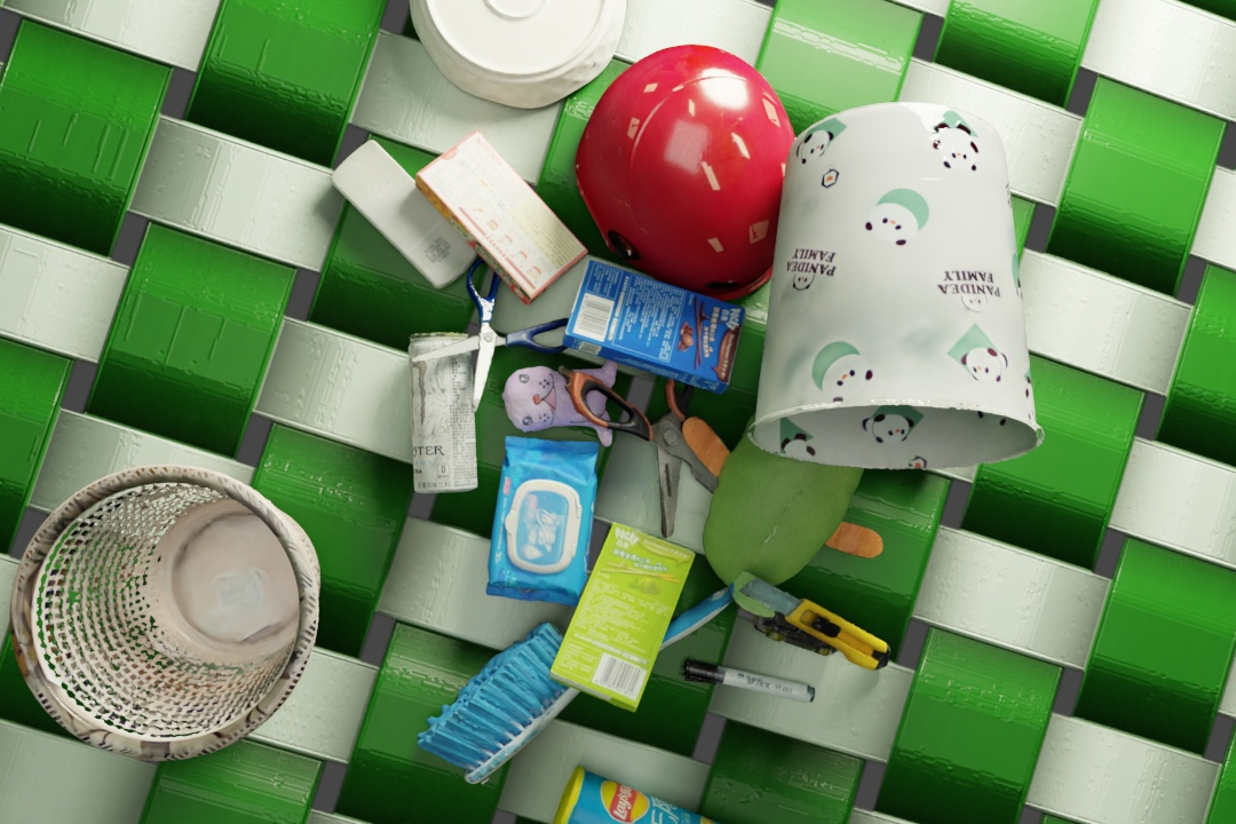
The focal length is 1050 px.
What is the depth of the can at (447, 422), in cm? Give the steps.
Edge pixels: (441, 332), (444, 493)
Actual span parallel to the image plane ≈ 14.9 cm
Span in pixels = sqrt((444 - 441)^2 + (493 - 332)^2) = 161 px
Depth = focal length * actual span / span in pixels = 1050 * 14.9 / 161 = 97.2 cm
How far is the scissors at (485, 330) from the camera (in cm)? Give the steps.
Edge pixels: (482, 261), (411, 360)
Actual span parallel to the image plane ≈ 11.3 cm
Span in pixels = sqrt((482 - 411)^2 + (360 - 261)^2) = 122 px
Depth = focal length * actual span / span in pixels = 1050 * 11.3 / 122 = 97.3 cm
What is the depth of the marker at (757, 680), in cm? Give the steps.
Edge pixels: (682, 669), (815, 693)
Actual span parallel to the image plane ≈ 13.1 cm
Span in pixels = sqrt((815 - 682)^2 + (693 - 669)^2) = 135 px
Depth = focal length * actual span / span in pixels = 1050 * 13.1 / 135 = 101.9 cm
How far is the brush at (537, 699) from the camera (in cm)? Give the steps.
Edge pixels: (463, 778), (731, 587)
Actual span parallel to the image plane ≈ 31.0 cm
Span in pixels = sqrt((731 - 463)^2 + (778 - 587)^2) = 329 px
Depth = focal length * actual span / span in pixels = 1050 * 31.0 / 329 = 98.9 cm
